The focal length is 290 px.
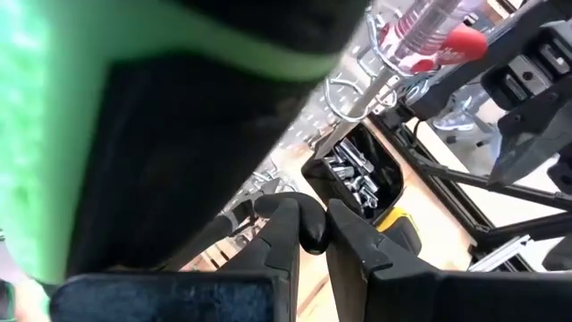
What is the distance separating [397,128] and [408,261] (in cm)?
69.2

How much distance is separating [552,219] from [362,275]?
0.727 m

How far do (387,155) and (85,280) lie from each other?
1.253 feet

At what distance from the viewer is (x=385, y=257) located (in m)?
0.064

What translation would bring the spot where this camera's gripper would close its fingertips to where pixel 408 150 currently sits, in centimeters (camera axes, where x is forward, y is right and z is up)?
(58.6, 28.1, 4.9)

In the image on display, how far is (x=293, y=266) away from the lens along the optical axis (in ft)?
0.225

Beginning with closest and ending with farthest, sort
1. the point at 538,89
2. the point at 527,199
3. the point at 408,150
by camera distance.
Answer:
the point at 538,89
the point at 527,199
the point at 408,150

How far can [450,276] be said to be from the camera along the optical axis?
0.037 m

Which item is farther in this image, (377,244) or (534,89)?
(534,89)

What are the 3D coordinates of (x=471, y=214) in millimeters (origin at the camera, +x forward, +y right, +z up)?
(698, 446, -124)

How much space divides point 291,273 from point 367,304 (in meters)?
0.018

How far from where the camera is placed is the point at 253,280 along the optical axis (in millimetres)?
35

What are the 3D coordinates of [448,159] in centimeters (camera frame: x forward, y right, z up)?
(74.7, 41.6, 0.9)

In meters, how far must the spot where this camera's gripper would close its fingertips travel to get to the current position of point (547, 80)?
0.190

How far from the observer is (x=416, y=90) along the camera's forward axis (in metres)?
0.630

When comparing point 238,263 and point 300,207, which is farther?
point 300,207

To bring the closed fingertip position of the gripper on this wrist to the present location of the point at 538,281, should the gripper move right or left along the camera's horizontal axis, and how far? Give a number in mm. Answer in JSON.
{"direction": "right", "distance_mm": 21}

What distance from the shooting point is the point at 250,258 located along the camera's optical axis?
0.063 meters

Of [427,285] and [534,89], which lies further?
[534,89]

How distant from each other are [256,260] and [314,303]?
1.481 feet

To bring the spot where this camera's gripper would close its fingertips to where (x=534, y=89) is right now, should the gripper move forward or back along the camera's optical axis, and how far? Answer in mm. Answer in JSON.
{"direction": "forward", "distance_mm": 82}

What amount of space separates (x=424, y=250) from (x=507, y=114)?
0.482 meters

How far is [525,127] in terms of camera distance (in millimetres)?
186

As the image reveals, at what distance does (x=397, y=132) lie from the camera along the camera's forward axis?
0.710 metres

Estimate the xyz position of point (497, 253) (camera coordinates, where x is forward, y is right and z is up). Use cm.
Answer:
(63.2, 46.2, -19.9)

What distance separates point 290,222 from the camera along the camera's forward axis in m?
0.084

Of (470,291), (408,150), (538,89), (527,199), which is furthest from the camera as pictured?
(408,150)
